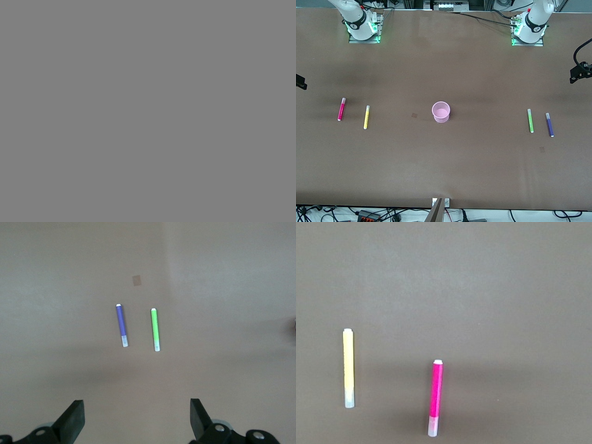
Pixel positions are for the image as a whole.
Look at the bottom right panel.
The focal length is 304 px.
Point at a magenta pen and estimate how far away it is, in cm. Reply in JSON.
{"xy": [436, 395], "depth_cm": 51.0}
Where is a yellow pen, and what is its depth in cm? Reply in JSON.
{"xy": [348, 366], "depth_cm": 50.6}
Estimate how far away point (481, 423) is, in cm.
52.8
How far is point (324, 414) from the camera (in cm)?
53.0
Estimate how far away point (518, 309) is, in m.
0.490
